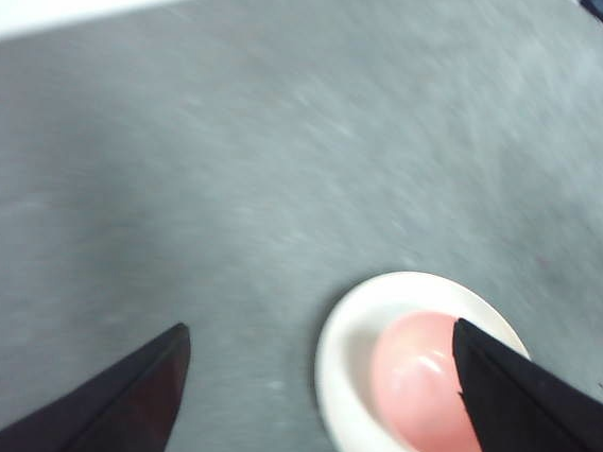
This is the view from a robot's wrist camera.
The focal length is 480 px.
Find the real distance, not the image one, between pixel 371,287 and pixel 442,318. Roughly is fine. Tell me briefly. About 73 millimeters, straight-line.
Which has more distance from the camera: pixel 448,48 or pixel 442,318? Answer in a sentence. Pixel 448,48 is more distant.
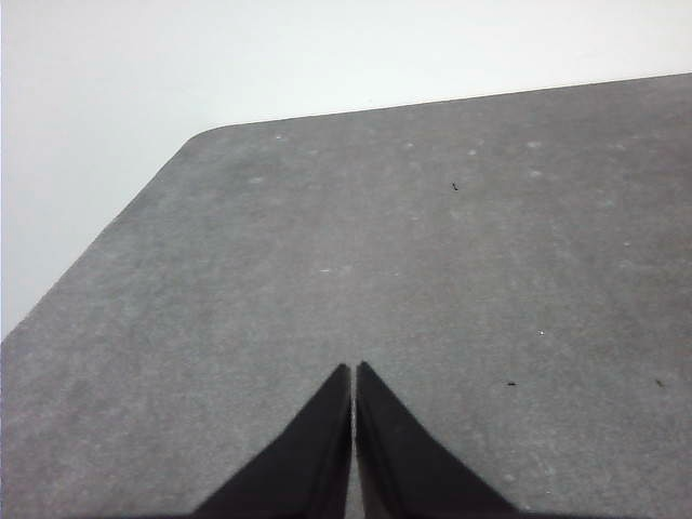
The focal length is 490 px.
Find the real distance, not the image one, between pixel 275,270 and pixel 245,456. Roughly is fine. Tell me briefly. About 162 millimeters, straight-line.
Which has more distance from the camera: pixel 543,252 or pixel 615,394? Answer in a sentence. Pixel 543,252 is more distant.
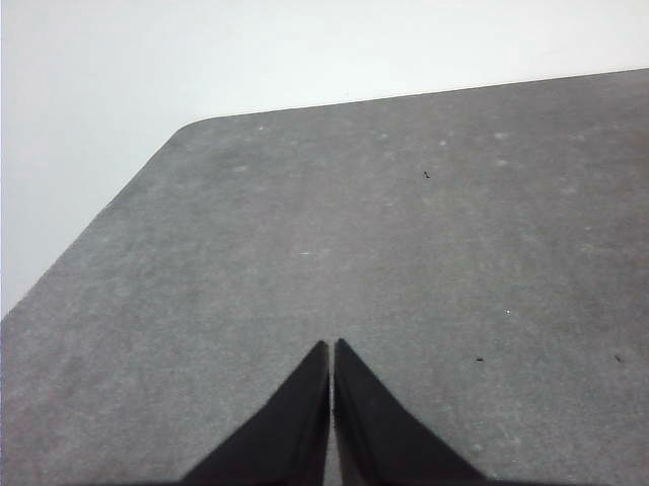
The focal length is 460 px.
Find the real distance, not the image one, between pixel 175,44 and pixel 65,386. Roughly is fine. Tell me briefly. About 524 millimeters, straight-line.
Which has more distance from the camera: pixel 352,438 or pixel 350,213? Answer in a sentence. Pixel 350,213 is more distant.
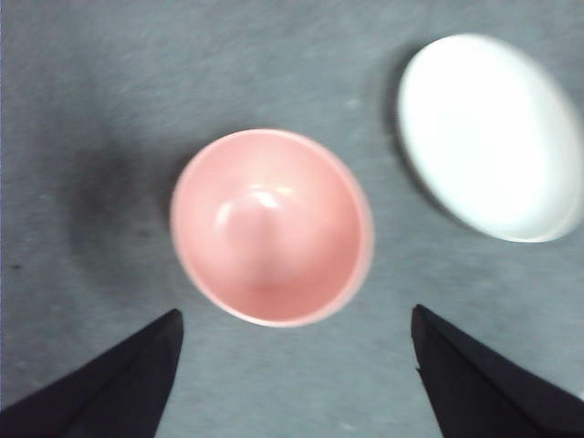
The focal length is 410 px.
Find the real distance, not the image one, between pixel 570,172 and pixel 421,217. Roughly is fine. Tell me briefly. About 176 millimeters, straight-line.
